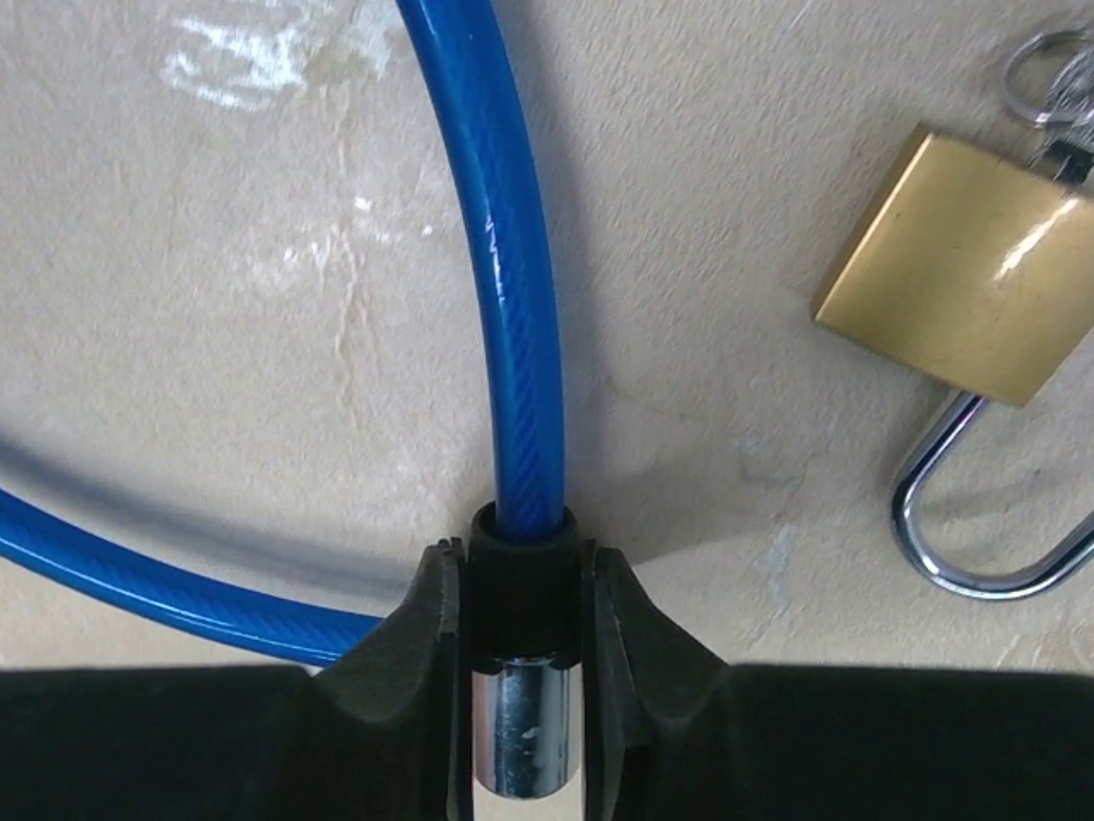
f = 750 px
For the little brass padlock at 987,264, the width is 0.037 m.
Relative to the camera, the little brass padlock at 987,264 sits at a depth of 0.105 m.
